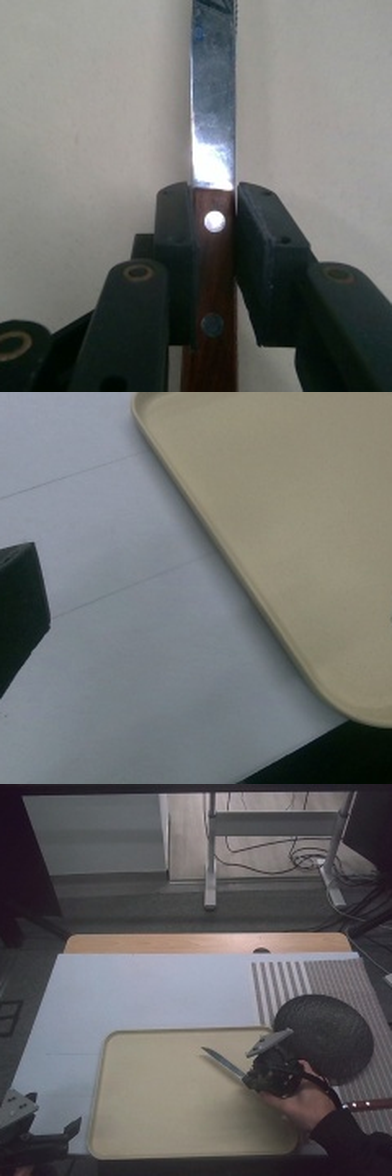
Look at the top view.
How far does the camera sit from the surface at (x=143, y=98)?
14.2 cm
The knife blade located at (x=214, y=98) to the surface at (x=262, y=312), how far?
5.5 cm
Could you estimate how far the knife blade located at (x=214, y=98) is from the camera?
9.9 cm
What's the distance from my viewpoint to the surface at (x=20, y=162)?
13.6 cm
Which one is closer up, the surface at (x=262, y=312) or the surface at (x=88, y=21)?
the surface at (x=262, y=312)
